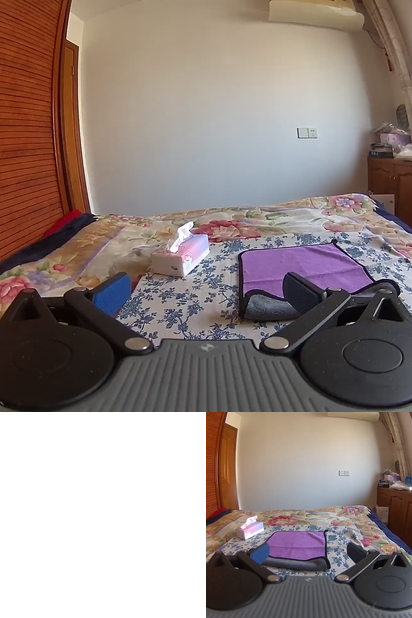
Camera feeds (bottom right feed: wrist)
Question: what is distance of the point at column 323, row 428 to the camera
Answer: I'd estimate 59.9in.

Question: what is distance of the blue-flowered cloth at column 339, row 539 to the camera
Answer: I'd estimate 21.2in.

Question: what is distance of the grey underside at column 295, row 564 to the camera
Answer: I'd estimate 13.5in.

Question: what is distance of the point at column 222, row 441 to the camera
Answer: I'd estimate 50.4in.

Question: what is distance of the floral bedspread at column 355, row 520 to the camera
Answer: I'd estimate 33.6in.

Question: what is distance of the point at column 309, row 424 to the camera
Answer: I'd estimate 59.4in.

